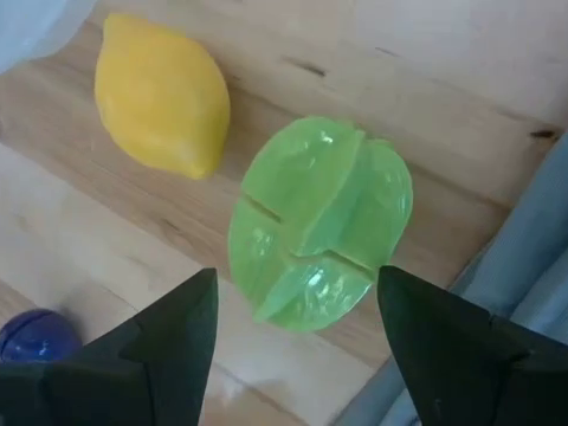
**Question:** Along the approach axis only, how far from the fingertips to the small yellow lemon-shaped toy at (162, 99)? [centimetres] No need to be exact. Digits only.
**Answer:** 3

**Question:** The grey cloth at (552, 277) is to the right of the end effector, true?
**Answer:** yes

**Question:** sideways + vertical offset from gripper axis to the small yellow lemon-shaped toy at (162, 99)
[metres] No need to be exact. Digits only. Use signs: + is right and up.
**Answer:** -0.04, 0.05

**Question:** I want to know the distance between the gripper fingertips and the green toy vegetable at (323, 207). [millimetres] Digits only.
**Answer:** 23

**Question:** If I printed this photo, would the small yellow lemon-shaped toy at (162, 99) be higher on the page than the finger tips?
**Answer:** yes

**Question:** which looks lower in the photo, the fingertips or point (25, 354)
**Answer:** point (25, 354)

